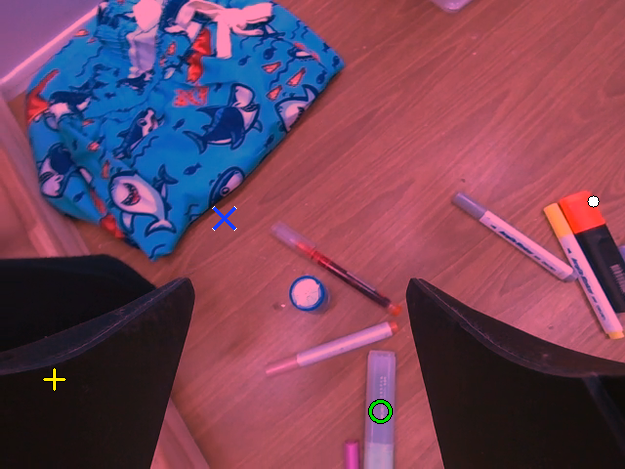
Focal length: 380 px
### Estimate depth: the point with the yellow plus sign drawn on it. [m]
0.072 m

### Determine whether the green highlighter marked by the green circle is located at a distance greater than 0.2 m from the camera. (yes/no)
Yes

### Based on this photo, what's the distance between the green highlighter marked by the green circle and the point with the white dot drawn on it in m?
0.259 m

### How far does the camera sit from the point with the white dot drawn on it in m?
0.332 m

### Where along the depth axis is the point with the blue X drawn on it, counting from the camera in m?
0.385 m

